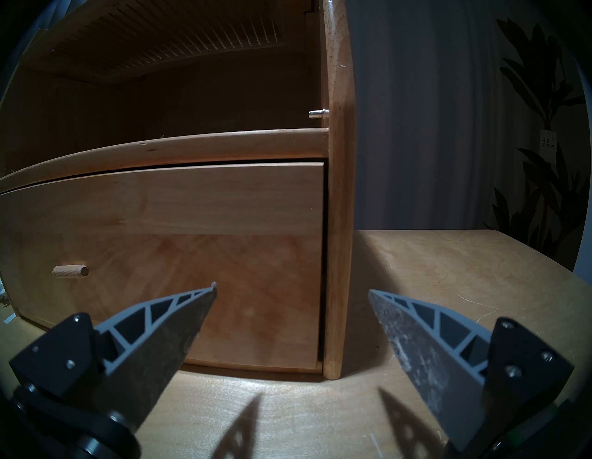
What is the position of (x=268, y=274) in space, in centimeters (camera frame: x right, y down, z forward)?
(-1.4, 2.8, 13.3)

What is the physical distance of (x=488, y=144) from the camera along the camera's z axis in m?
0.870

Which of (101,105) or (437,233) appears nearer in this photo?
(101,105)

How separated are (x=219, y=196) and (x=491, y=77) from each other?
1349 millimetres

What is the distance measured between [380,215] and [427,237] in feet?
1.799

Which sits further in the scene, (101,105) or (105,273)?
(101,105)

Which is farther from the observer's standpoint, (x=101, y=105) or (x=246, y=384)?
(x=101, y=105)

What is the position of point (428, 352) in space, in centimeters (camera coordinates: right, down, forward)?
(4.4, 4.0, 6.6)

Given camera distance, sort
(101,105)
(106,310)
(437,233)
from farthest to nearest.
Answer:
1. (437,233)
2. (101,105)
3. (106,310)

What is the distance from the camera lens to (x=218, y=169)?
0.376 ft

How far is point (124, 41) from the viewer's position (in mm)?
226

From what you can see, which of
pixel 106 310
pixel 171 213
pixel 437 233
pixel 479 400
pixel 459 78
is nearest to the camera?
pixel 479 400

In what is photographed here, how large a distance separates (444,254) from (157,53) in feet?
1.811

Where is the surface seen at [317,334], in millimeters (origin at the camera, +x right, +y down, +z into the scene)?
(16, 71, 145)

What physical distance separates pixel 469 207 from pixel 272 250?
1174 mm

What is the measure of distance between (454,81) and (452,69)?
56 mm

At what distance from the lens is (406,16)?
76.1 cm

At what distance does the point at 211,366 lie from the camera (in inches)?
6.66

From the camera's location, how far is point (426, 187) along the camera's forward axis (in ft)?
3.059

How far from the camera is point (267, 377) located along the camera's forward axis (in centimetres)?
16.2

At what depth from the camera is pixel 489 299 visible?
0.234m

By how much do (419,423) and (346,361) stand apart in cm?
7.1

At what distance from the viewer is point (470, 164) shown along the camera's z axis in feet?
2.945
